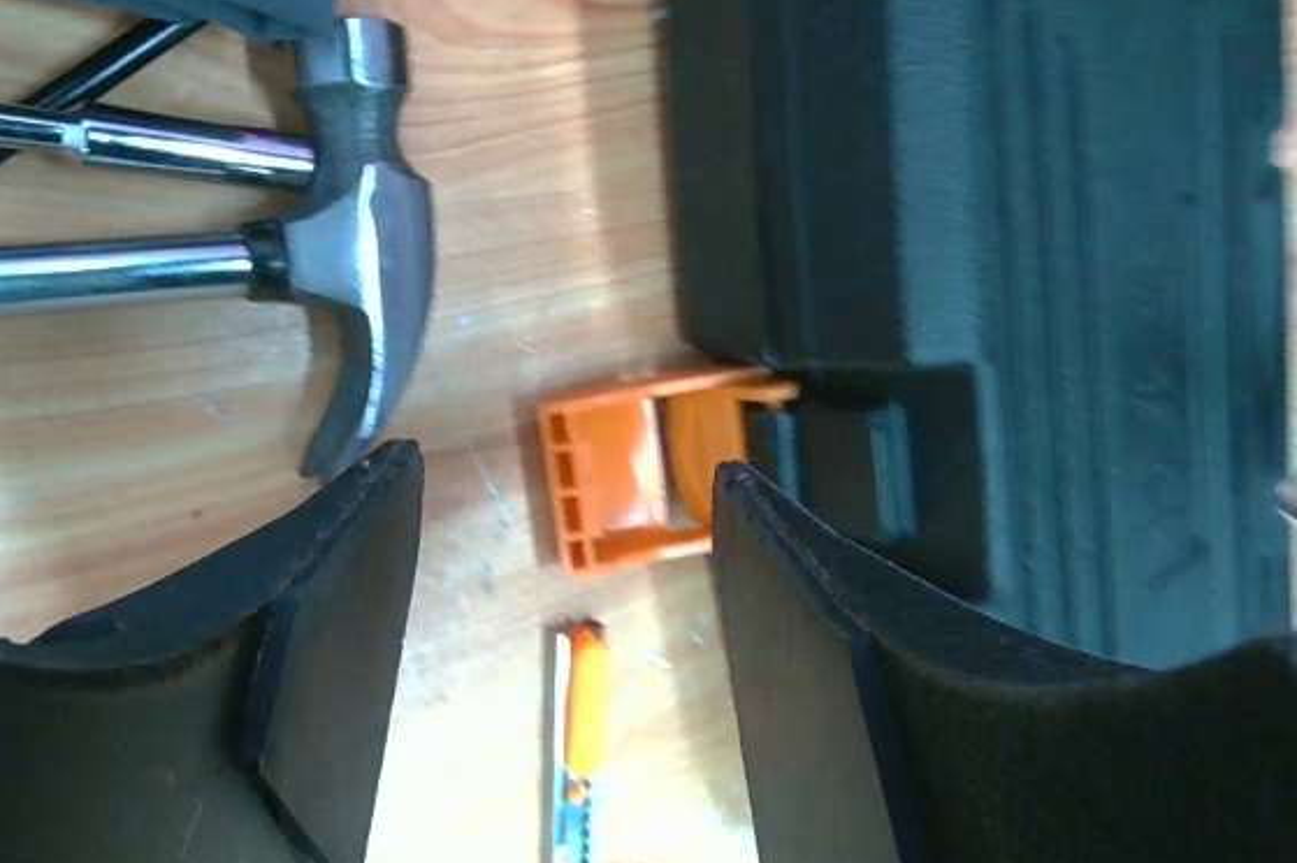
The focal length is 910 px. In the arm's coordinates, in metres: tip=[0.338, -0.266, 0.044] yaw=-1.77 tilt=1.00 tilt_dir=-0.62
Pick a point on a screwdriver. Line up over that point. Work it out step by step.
Screwdriver: at (576, 771)
Where the gripper would land: (482, 455)
Gap right in the picture ≈ 0.021 m
Gap up in the picture ≈ -0.066 m
Picture right, in the arm's axes = (cos(yaw), sin(yaw)) = (cos(-1.77), sin(-1.77)) = (-0.198, -0.980)
Picture up, in the arm's axes = (-sin(yaw), cos(yaw)) = (0.980, -0.198)
Move = gap right · picture right + gap up · picture up = 0.021 · (-0.198, -0.980) + (-0.066) · (0.980, -0.198) = (-0.069, -0.008) m
Target = tip + move = (0.338, -0.266) + (-0.069, -0.008) = (0.269, -0.274) m
Distance to move = √((-0.069)² + (-0.008)²) = 0.069 m
Lined up before moving (within 0.02 m)? 0.069 ≥ 0.02, so no
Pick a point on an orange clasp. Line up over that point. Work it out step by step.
Orange clasp: at (625, 469)
Where the gripper would land: (482, 455)
Gap right in the picture ≈ 0.028 m
Gap up in the picture ≈ -0.003 m
Picture right, in the arm's axes = (cos(yaw), sin(yaw)) = (cos(-1.77), sin(-1.77)) = (-0.198, -0.980)
Picture up, in the arm's axes = (-sin(yaw), cos(yaw)) = (0.980, -0.198)
Move = gap right · picture right + gap up · picture up = 0.028 · (-0.198, -0.980) + (-0.003) · (0.980, -0.198) = (-0.008, -0.027) m
Target = tip + move = (0.338, -0.266) + (-0.008, -0.027) = (0.330, -0.293) m
Distance to move = √((-0.008)² + (-0.027)²) = 0.028 m
Lined up before moving (within 0.02 m)? 0.028 ≥ 0.02, so no
